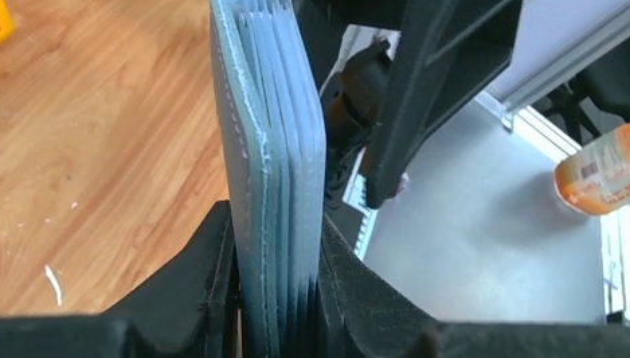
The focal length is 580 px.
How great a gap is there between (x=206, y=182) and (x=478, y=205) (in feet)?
1.30

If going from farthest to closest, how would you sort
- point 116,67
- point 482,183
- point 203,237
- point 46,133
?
point 482,183 > point 116,67 > point 46,133 > point 203,237

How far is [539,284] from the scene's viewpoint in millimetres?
785

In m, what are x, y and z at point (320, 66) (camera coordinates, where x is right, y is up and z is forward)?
(0.001, 0.033, 0.168)

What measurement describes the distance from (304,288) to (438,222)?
65.6 cm

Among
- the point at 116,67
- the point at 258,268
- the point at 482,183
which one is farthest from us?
the point at 482,183

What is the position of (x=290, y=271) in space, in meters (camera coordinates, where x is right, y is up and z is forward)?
(-0.004, -0.015, 0.097)

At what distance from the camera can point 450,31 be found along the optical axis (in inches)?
6.09

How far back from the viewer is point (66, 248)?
470mm

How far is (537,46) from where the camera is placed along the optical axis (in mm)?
863

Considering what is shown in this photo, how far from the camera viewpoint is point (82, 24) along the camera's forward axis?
0.58 meters

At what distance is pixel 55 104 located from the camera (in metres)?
0.52

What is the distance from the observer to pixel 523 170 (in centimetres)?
89.6

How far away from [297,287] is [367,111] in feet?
1.74

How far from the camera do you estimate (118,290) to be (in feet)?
1.57

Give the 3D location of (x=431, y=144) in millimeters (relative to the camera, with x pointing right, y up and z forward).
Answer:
(158, 48, 802)

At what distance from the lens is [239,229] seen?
0.328ft

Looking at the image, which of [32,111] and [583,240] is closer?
[32,111]

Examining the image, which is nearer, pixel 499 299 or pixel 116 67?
pixel 116 67

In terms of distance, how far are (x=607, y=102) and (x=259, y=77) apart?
2376mm

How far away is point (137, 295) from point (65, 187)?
17.50 inches

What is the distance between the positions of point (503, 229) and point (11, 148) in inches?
23.94
